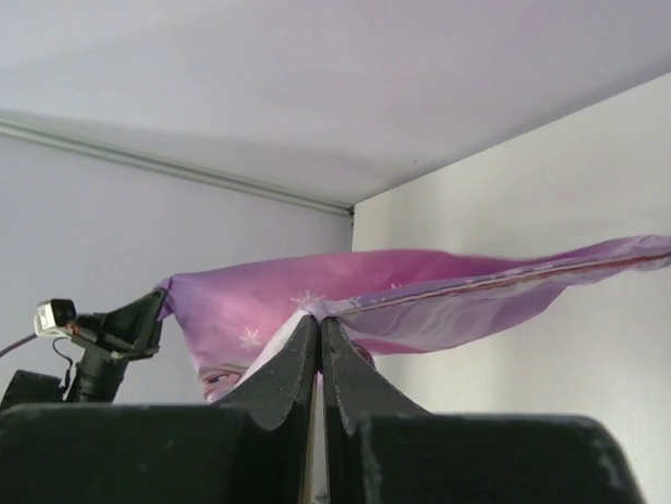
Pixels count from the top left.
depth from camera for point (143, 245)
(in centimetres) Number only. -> 89.3
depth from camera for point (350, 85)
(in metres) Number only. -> 0.589
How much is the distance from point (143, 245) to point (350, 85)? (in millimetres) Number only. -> 568
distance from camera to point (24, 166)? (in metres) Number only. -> 0.805
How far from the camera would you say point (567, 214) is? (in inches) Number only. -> 22.2
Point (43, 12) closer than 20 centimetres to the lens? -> No
